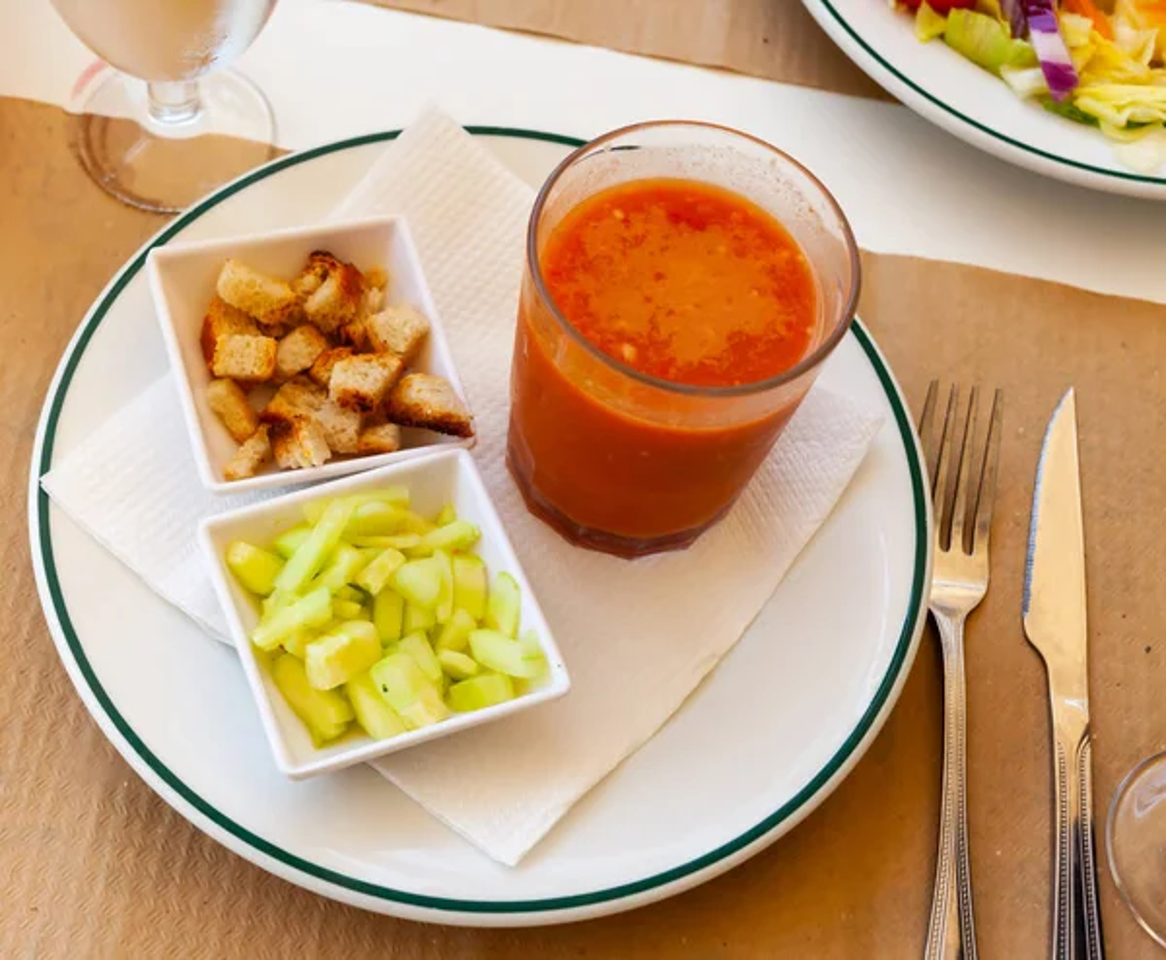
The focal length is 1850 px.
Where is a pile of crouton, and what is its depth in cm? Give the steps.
Pixel: (317, 366)
Endpoints: (203, 335), (469, 414)
Span in pixels = √((469 − 203)² + (414 − 335)²) = 277 px
True span ≈ 8.1 cm
Distance from the camera = focal length × true span / span in pixels = 1850 × 8.1 / 277 = 54.1 cm
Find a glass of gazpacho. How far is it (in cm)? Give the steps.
Pixel: (667, 327)
Endpoints: (585, 545), (745, 137)
Span in pixels = √((745 − 585)² + (545 − 137)²) = 438 px
True span ≈ 12.1 cm
Distance from the camera = focal length × true span / span in pixels = 1850 × 12.1 / 438 = 51.1 cm
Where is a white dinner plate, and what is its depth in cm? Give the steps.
Pixel: (356, 813)
Endpoints: (37, 556), (869, 735)
Span in pixels = √((869 − 37)² + (735 − 556)²) = 851 px
True span ≈ 23.4 cm
Distance from the camera = focal length × true span / span in pixels = 1850 × 23.4 / 851 = 50.9 cm
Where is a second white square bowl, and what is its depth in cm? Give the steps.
Pixel: (286, 263)
Endpoints: (170, 352), (434, 306)
Span in pixels = √((434 − 170)² + (352 − 306)²) = 268 px
True span ≈ 7.9 cm
Distance from the camera = focal length × true span / span in pixels = 1850 × 7.9 / 268 = 54.5 cm
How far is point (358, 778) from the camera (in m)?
0.495
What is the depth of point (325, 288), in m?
0.548
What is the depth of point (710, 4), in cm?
69.7
